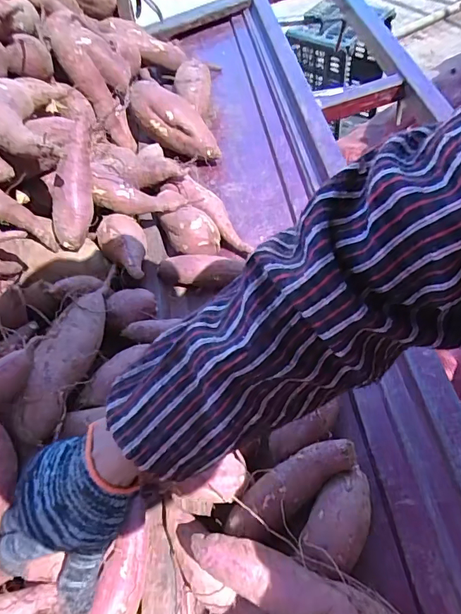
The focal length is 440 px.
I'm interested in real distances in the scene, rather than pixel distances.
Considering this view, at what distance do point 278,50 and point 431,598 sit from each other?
0.868 metres

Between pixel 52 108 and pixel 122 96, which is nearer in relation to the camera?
pixel 52 108

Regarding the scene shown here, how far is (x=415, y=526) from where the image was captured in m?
0.366

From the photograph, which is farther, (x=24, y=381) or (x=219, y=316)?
(x=24, y=381)

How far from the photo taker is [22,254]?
52.0 centimetres

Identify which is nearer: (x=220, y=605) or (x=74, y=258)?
(x=220, y=605)

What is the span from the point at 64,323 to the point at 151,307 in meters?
0.096

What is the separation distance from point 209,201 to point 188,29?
1.968 feet

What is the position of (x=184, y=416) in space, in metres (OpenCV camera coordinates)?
(-0.031, 0.074, 0.291)

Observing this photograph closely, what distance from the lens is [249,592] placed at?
30.8 centimetres

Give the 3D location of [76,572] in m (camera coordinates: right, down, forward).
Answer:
(-0.117, 0.201, 0.326)

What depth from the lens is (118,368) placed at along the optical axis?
439mm

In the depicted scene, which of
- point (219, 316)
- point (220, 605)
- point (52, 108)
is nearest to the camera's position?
point (219, 316)

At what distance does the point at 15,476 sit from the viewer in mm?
381

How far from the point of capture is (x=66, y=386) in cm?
41.1

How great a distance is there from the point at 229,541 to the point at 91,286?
308 mm

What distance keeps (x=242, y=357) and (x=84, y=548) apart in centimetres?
20.3

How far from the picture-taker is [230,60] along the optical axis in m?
0.917

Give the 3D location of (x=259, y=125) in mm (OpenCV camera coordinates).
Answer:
(50, -307, 748)

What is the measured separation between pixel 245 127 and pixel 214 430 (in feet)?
2.045

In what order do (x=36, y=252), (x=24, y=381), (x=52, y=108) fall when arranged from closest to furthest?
(x=24, y=381), (x=36, y=252), (x=52, y=108)

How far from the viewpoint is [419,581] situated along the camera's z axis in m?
0.343

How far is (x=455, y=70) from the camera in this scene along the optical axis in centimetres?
137.7
